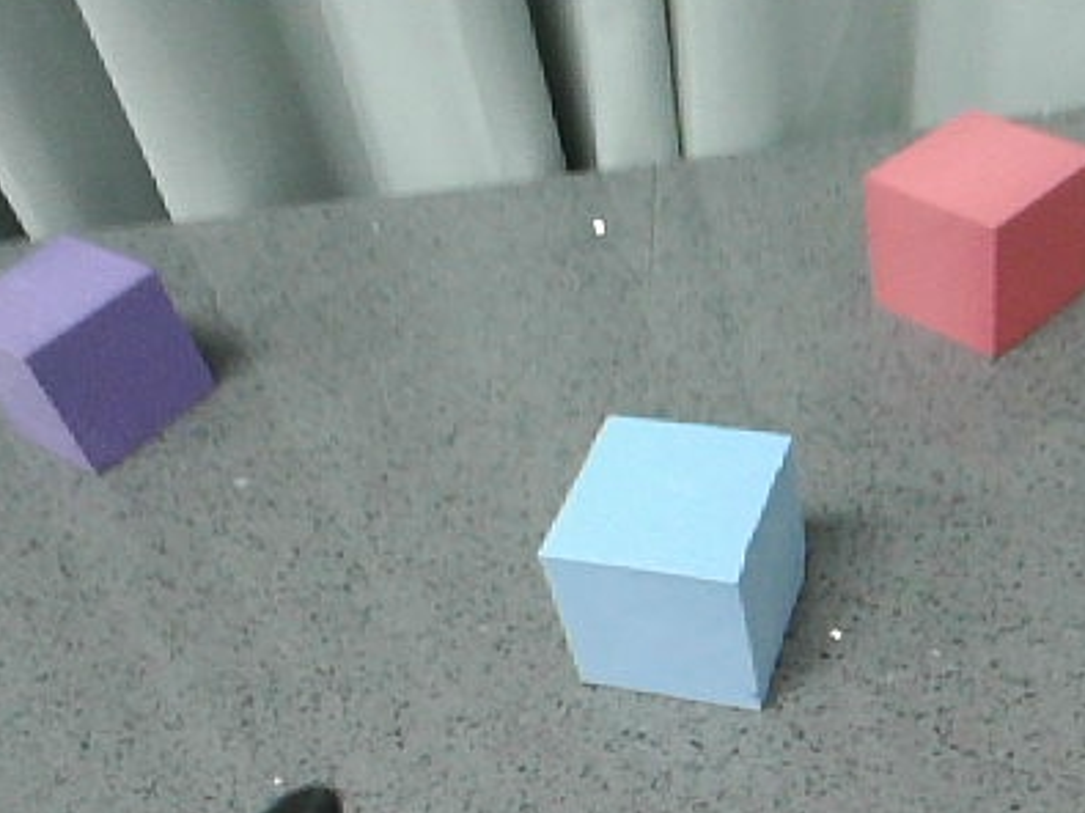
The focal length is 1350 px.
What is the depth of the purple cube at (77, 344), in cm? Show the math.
Real span ≈ 8.3 cm
Opposite edges: (24, 260), (139, 444)
Span in pixels = √((139 − 24)² + (444 − 260)²) = 217 px
Distance from the camera = focal length × real span / span in pixels = 1350 × 8.3 / 217 = 51.6 cm
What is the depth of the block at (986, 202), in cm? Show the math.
Real span ≈ 8.2 cm
Opposite edges: (945, 333), (1012, 120)
Span in pixels = √((1012 − 945)² + (333 − 120)²) = 223 px
Distance from the camera = focal length × real span / span in pixels = 1350 × 8.2 / 223 = 49.6 cm
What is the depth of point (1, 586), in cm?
48.9
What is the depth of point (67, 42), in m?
0.644
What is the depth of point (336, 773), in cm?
41.2
